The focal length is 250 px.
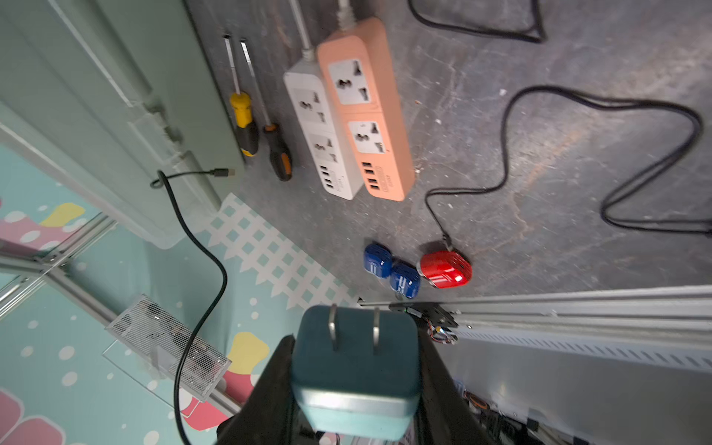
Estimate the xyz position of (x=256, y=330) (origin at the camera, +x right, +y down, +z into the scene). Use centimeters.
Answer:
(-28.2, 32.3, 74.8)

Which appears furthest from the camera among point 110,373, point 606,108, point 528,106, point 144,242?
point 144,242

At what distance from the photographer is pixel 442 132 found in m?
0.227

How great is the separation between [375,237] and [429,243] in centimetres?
10.9

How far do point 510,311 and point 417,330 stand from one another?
37.1cm

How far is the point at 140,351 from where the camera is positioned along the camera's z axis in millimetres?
524

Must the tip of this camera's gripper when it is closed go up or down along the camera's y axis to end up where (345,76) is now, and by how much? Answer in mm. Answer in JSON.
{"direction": "up", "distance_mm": 158}

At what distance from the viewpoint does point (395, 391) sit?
74 millimetres

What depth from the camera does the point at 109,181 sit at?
32.1cm

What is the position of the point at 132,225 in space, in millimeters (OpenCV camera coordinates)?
(-329, 14, 375)

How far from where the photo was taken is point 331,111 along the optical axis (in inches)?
9.63

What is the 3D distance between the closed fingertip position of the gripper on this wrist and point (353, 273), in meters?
0.576

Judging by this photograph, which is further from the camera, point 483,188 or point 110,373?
point 110,373

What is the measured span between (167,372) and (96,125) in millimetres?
488

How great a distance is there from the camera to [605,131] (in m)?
0.163

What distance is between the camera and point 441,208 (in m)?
0.299

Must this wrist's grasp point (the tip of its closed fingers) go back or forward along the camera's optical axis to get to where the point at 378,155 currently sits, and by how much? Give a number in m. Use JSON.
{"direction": "forward", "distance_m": 0.154}

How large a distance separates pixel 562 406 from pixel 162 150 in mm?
839

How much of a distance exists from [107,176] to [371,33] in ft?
1.181

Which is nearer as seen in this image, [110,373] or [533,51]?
[533,51]

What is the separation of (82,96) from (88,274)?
636mm

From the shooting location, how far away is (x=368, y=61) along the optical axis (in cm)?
18.5

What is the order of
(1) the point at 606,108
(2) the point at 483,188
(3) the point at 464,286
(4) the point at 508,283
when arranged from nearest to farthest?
(1) the point at 606,108 → (2) the point at 483,188 → (4) the point at 508,283 → (3) the point at 464,286

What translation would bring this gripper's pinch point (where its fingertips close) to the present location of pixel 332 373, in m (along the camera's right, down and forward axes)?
(-0.006, -0.003, -0.015)

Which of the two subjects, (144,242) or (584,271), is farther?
(144,242)

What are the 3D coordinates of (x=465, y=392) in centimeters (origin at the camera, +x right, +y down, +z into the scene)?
(40.4, 58.0, 87.2)

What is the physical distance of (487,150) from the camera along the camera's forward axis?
21.5cm
